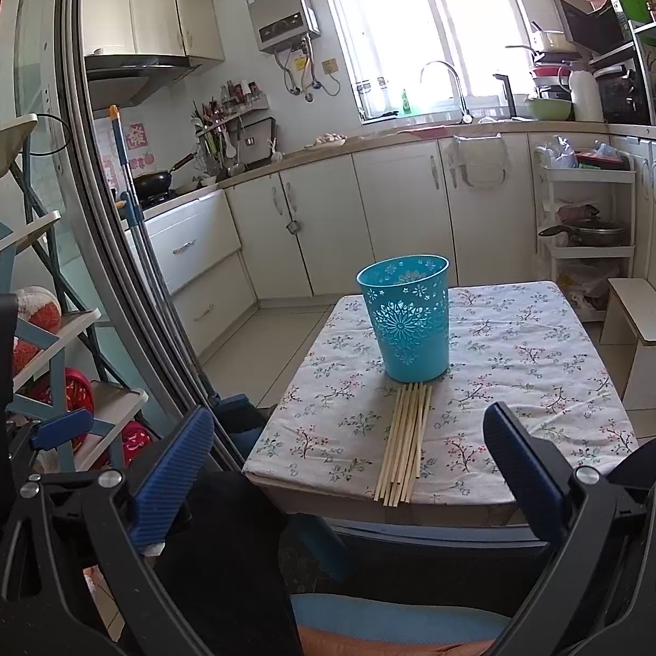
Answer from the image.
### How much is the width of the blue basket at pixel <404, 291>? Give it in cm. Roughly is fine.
11 cm

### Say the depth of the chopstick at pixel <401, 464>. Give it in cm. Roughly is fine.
35 cm

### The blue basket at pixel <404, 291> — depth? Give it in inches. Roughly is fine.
16 in

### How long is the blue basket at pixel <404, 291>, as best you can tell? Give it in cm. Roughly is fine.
19 cm

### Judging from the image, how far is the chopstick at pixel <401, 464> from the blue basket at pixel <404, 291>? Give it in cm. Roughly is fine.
21 cm

